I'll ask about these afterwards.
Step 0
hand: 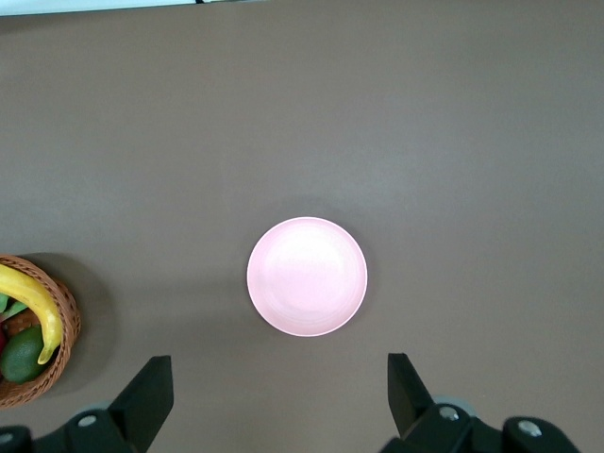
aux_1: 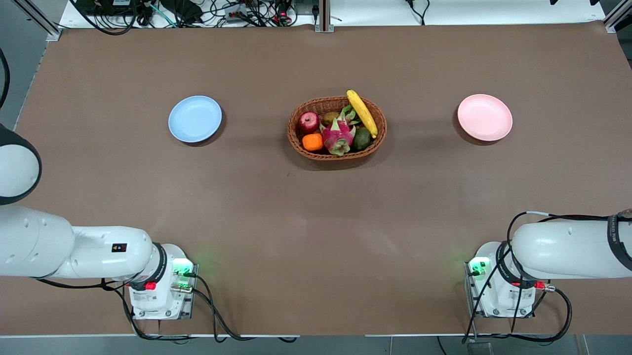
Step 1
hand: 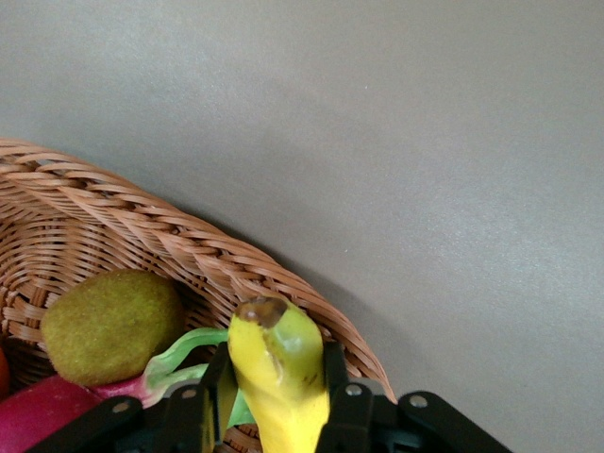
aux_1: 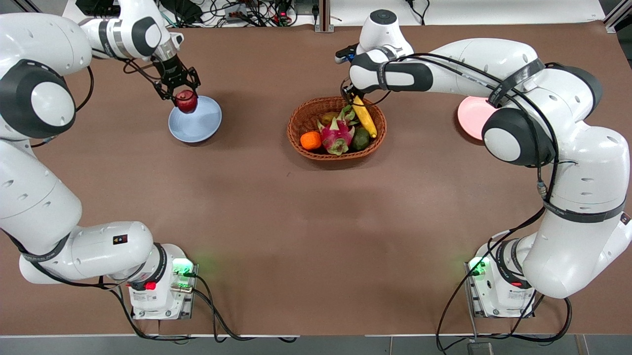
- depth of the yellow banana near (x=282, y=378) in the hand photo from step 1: 13.2 cm
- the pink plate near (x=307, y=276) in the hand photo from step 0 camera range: 61.1 cm
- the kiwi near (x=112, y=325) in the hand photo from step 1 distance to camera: 18.4 cm
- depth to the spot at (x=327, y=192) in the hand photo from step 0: 61.4 cm
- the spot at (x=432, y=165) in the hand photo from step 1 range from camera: 21.2 cm
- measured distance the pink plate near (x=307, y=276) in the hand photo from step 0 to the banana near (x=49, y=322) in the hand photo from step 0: 41.4 cm
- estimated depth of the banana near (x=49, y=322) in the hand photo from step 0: 57.0 cm
